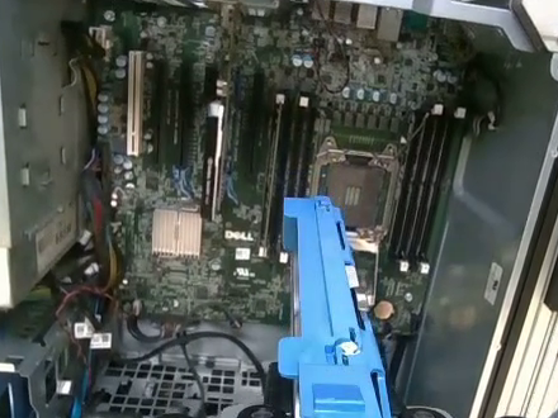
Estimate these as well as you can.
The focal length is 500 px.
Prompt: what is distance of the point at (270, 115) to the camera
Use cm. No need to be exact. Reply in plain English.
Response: The estimated depth of the point at (270, 115) from the camera is 44 centimetres.

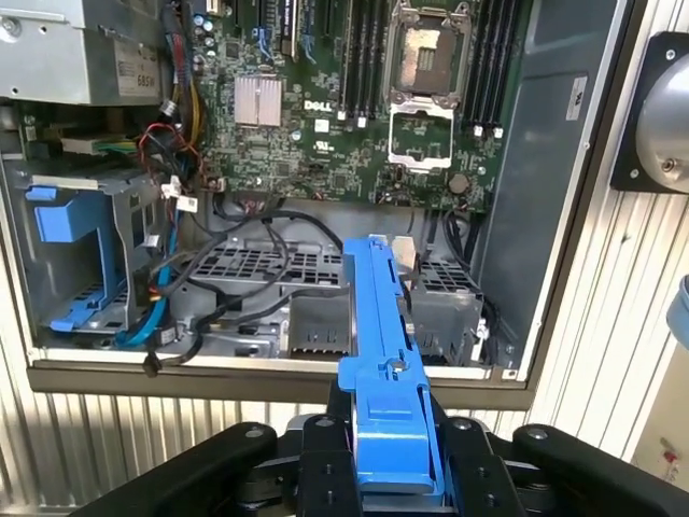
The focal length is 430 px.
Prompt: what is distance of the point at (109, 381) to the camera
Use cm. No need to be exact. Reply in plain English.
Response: The estimated depth of the point at (109, 381) from the camera is 34 centimetres.

